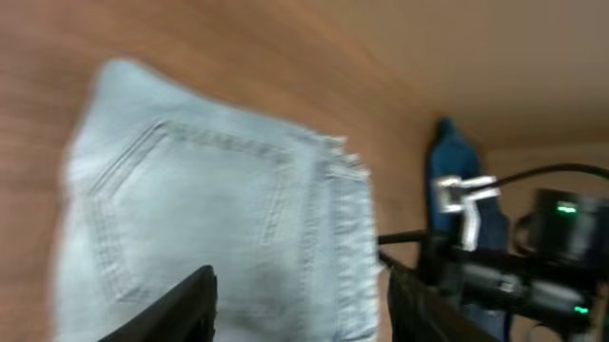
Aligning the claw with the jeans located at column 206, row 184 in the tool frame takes 9 centimeters to the left and 5 centimeters down.
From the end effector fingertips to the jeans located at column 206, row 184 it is 19 centimeters.
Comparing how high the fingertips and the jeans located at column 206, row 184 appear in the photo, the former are lower.
